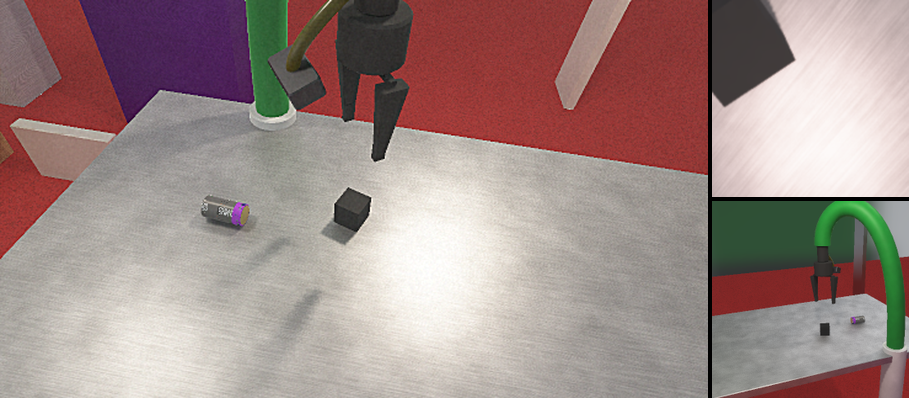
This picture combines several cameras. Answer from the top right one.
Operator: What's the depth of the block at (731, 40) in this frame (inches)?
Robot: 8.7 inches
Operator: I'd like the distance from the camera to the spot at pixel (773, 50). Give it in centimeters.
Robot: 22.7 centimeters
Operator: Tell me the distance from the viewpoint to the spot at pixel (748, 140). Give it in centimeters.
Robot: 29.1 centimeters
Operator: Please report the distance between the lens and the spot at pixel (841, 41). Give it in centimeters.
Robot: 27.6 centimeters
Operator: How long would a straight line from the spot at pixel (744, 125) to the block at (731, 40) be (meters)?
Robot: 0.078 meters
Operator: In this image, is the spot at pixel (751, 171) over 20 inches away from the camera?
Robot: no
